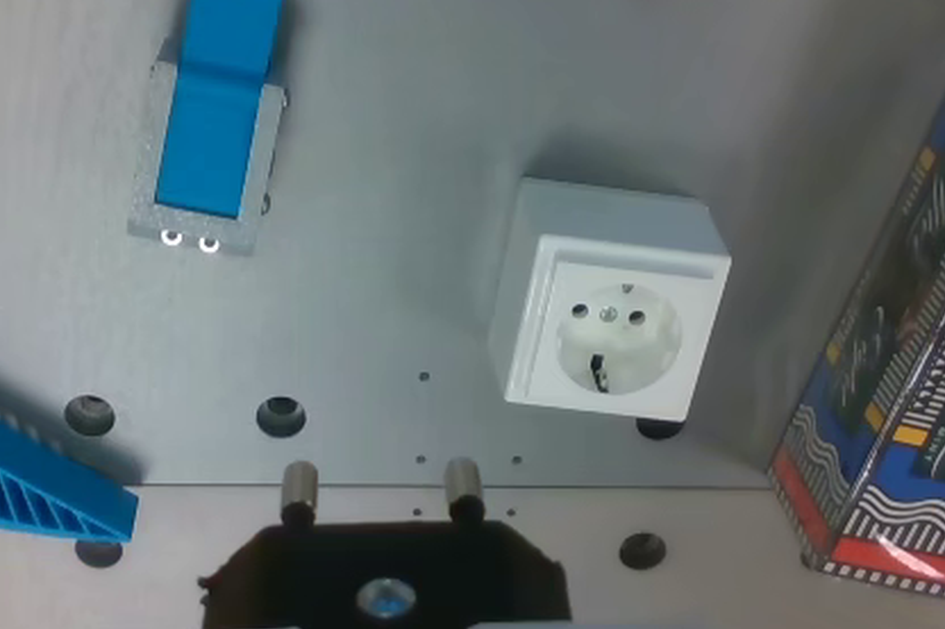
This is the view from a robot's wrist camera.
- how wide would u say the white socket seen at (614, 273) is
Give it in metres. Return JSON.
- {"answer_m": 0.069}
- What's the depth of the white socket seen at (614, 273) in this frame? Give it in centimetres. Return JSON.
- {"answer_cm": 42.2}
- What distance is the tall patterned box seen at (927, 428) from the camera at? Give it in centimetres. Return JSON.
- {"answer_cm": 43.6}
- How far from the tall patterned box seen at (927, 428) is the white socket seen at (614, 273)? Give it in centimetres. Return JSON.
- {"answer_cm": 11.3}
